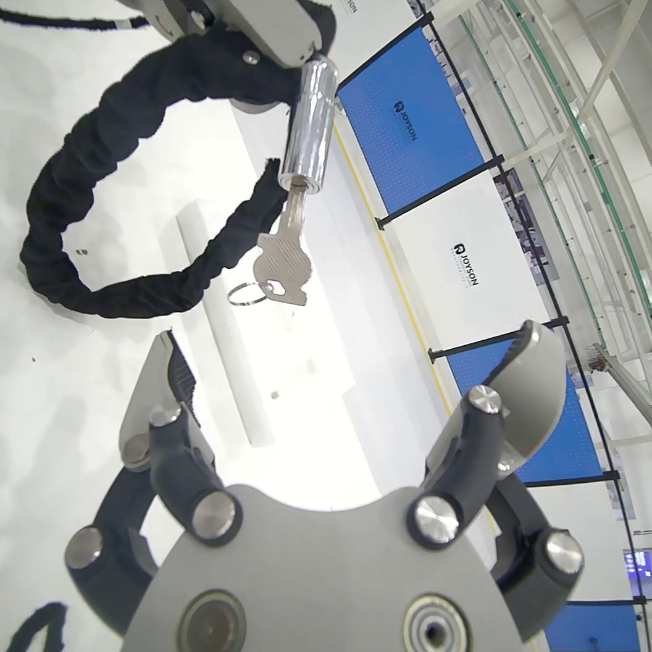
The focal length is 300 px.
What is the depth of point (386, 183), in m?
3.324
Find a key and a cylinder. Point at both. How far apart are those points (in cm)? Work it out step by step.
Key: at (281, 268), depth ≈ 13.5 cm
Cylinder: at (305, 148), depth ≈ 12.0 cm
Gap in the image plane ≈ 4.9 cm
Depth gap = 13.5 − 12.0 = 1.5 cm
Total distance = √(gap in the image plane² + depth gap²) = √(4.9² + 1.5²) = 5.1 cm
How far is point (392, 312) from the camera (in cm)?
263.8
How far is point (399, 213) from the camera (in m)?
3.281
